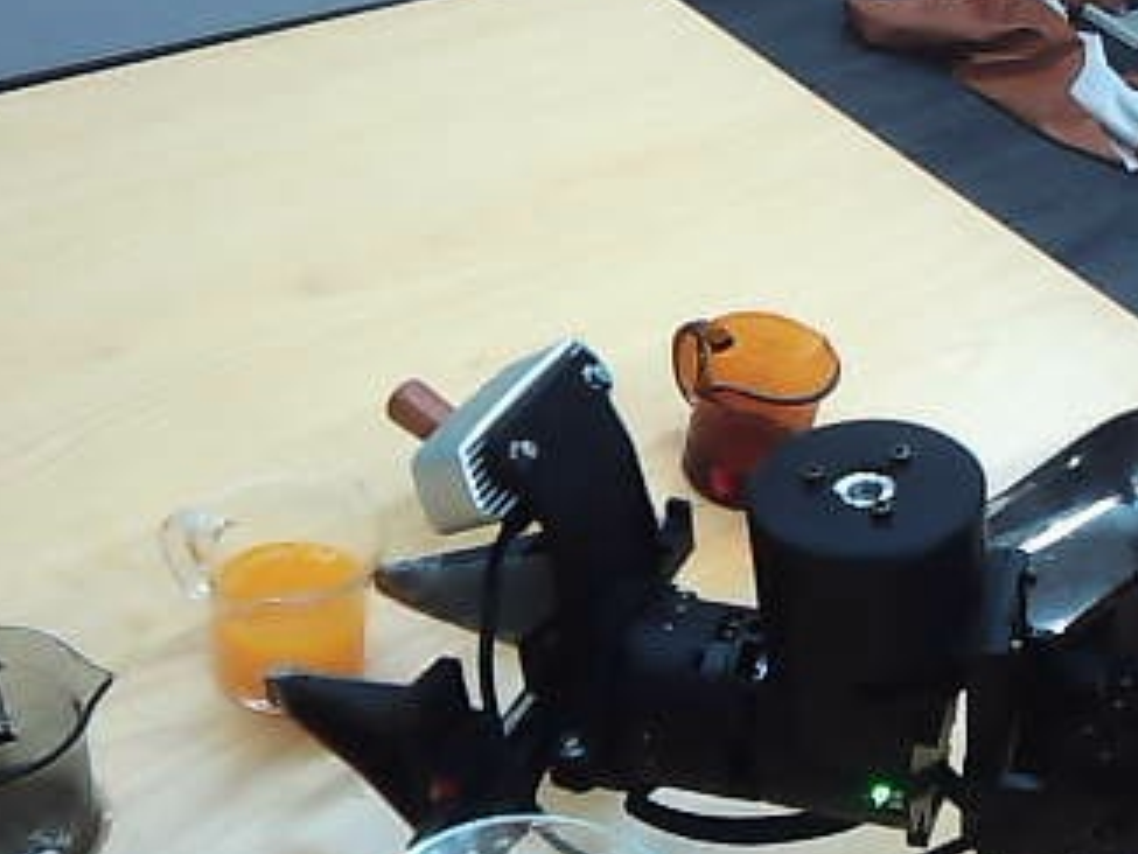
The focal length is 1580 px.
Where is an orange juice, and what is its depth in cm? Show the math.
Position in the image: (285, 596)
Edge pixels: (211, 624), (362, 624)
Size in pixels = 362 - 211 = 151 px
Actual size ≈ 4.8 cm
Distance = focal length × actual size / size in pixels = 1580 × 4.8 / 151 = 50.2 cm
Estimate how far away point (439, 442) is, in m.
0.416
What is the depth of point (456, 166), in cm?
79.5
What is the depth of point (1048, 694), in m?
0.400
